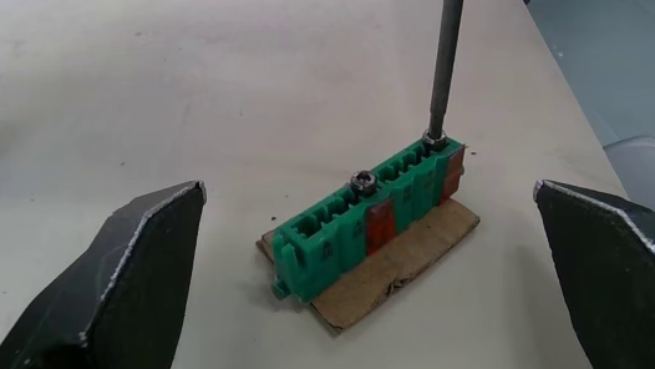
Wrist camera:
Prompt: What is the real-world size of the small green-and-red block @ <321, 243> at its longest?
Response: About 4.7 cm

